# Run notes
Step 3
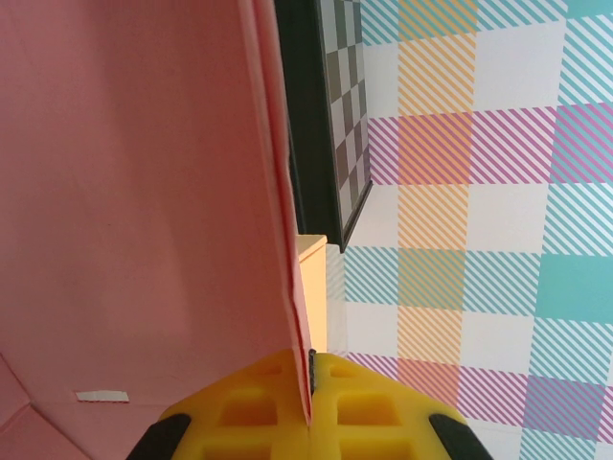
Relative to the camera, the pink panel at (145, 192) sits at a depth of 9.6 centimetres.
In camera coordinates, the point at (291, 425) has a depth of 6.0 centimetres.
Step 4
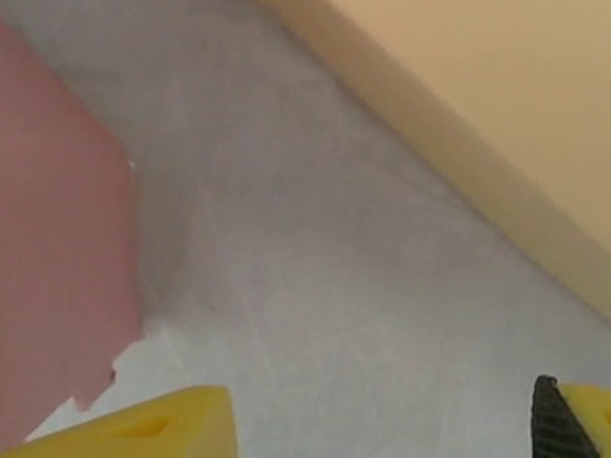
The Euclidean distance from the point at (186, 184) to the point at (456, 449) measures 8.4 centimetres.
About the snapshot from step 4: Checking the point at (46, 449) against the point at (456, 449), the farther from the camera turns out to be the point at (456, 449).
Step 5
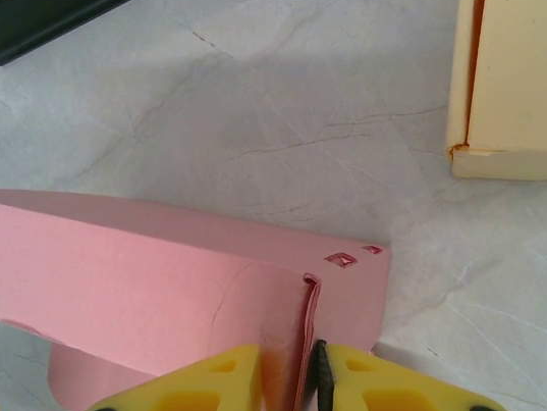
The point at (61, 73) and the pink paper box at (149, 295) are 22.8 centimetres apart.
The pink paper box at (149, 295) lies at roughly 10.2 centimetres from the camera.
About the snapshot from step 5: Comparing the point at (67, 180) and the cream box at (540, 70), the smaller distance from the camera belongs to the cream box at (540, 70).
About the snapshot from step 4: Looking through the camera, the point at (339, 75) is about 16.5 centimetres away.
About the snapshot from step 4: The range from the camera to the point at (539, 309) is 17.1 centimetres.
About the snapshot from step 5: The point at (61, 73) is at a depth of 26.9 centimetres.
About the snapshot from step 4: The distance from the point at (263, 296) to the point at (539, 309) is 6.2 centimetres.
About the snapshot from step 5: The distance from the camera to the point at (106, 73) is 25.2 centimetres.
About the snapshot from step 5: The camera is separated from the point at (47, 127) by 27.2 centimetres.
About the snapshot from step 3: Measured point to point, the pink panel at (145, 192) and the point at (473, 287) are 49.9 centimetres apart.
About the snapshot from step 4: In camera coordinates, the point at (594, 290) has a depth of 15.4 centimetres.
